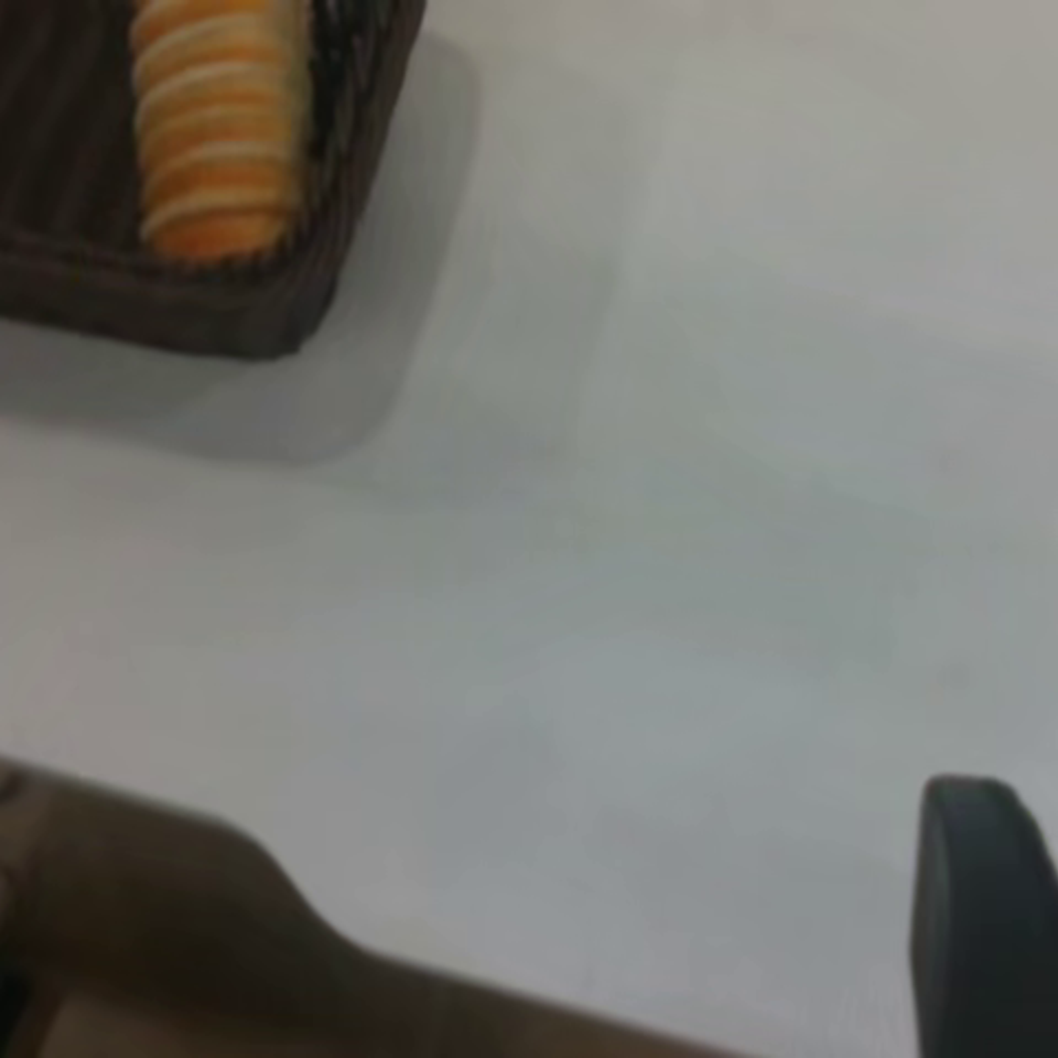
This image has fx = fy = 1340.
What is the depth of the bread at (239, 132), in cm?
43.6
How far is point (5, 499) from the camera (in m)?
0.46
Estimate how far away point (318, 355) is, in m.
0.48
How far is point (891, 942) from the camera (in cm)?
40.5
